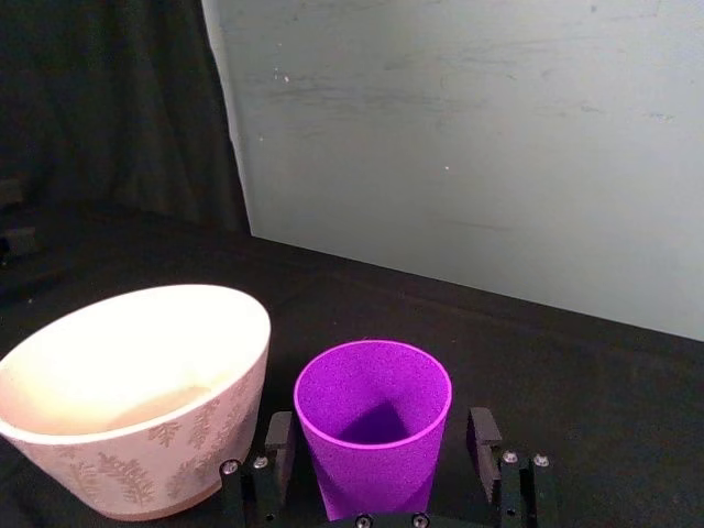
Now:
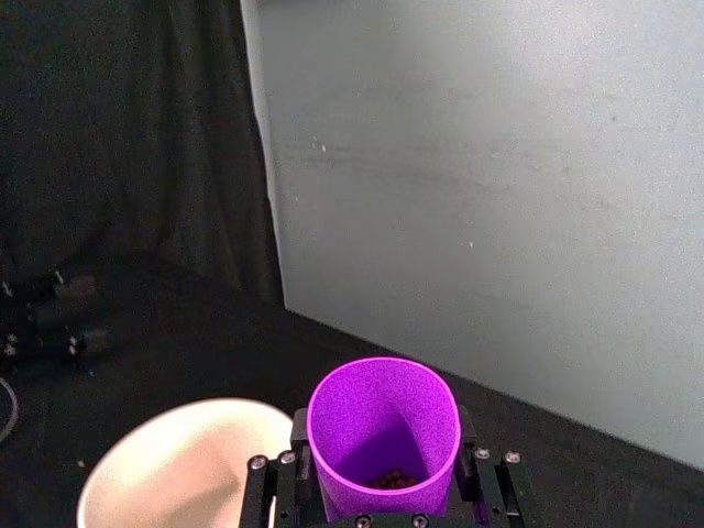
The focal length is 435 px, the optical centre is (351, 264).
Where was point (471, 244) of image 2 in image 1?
[447, 169]
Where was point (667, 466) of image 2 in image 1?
[668, 342]
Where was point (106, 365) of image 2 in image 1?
[44, 293]
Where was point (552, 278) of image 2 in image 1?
[533, 196]
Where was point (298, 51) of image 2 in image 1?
out of view
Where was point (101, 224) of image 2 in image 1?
[44, 169]
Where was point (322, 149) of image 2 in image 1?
[285, 79]
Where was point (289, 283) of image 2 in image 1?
[259, 235]
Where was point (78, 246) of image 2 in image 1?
[19, 193]
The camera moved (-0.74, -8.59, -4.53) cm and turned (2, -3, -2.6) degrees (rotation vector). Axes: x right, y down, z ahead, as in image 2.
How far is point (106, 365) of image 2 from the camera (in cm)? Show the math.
Match in image 1: (44, 293)
Lens distortion: small
Corrected for the turn = (44, 293) rotated by (-2, 3, 2.6) degrees = (75, 294)
Parallax in y = 294 - 365 = -71 px
Pixels from centre = 294 - 264 = 30 px
Depth = (focal length × move down - pixels from centre × move ahead) / parallax = (435 × (-8.59) - 30 × (-4.53)) / (-71) = (-3736.65 - (-135.9)) / (-71) = -3600.75 / (-71) = 50.7 cm
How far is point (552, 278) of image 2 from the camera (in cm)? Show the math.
Match in image 1: (533, 196)
Lens distortion: small
Corrected for the turn = (533, 196) rotated by (-2, 3, 2.6) degrees = (562, 219)
Parallax in y = 219 - 278 = -59 px
Pixels from centre = 219 - 264 = -45 px
Depth = (focal length × move down - pixels from centre × move ahead) / parallax = (435 × (-8.59) - (-45) × (-4.53)) / (-59) = (-3736.65 - 203.85) / (-59) = -3940.5 / (-59) = 66.8 cm
